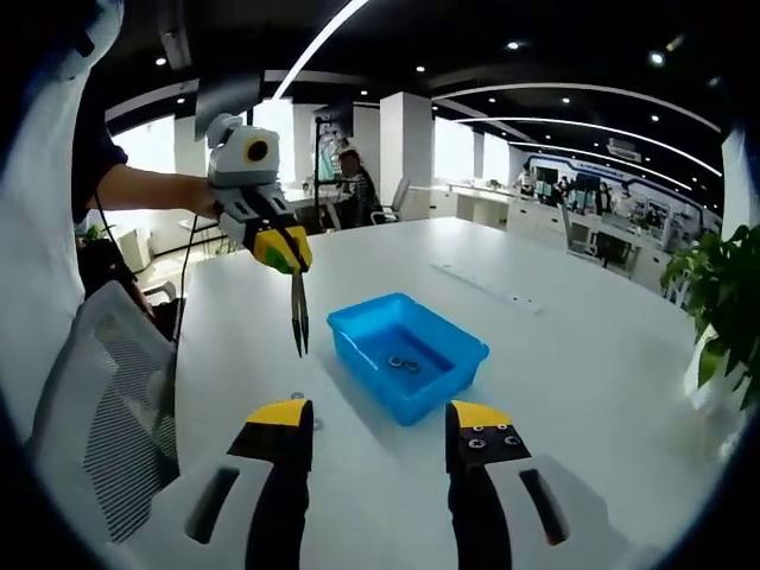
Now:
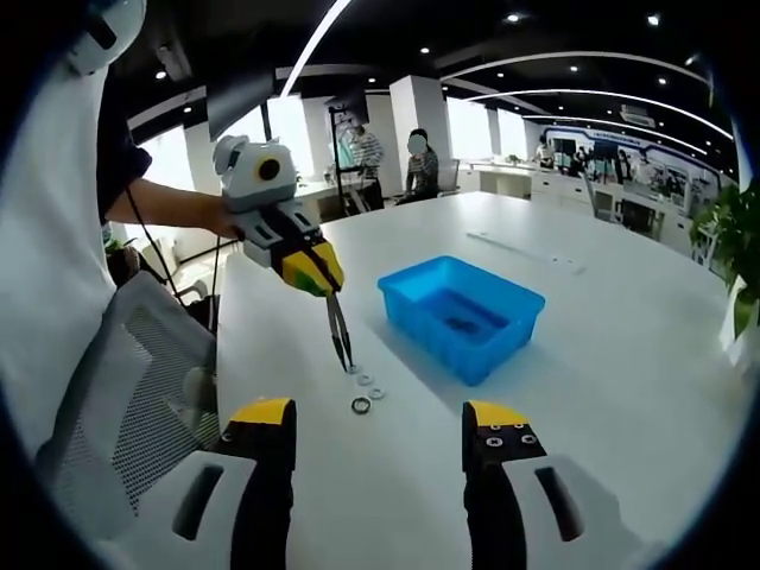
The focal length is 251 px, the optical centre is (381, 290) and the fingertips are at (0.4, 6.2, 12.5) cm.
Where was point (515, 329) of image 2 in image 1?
[457, 375]
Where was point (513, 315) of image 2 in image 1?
[457, 359]
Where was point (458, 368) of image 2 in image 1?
[394, 409]
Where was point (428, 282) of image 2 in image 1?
[379, 317]
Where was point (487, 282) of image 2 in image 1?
[435, 323]
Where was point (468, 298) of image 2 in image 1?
[417, 337]
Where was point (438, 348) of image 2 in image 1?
[377, 388]
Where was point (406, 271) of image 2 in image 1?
[357, 307]
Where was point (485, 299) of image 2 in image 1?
[432, 340]
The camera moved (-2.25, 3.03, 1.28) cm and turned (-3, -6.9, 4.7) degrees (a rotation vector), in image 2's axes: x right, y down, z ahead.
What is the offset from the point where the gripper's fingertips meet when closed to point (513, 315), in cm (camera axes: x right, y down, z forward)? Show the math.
Match in image 1: (457, 359)
Lens distortion: too large to triangulate
Estimated depth ≈ 26.8 cm
Right of the camera ≈ 15.6 cm
Down from the camera ≈ 3.0 cm
Offset = (right, down, depth) − fingertips = (15.6, 3.0, 26.8) − (0.4, 6.2, 12.5) = (15.2, -3.2, 14.3) cm
If I closed now, would that point be between the fingertips? no
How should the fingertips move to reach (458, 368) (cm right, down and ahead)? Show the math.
Match in image 1: (394, 409)
Lens distortion: too large to triangulate
Estimated depth ≈ 21.8 cm
Right of the camera ≈ 7.2 cm
Down from the camera ≈ 7.3 cm
Offset = (right, down, depth) − fingertips = (7.2, 7.3, 21.8) − (0.4, 6.2, 12.5) = (6.8, 1.1, 9.3) cm
If I closed now, would that point be between the fingertips? no
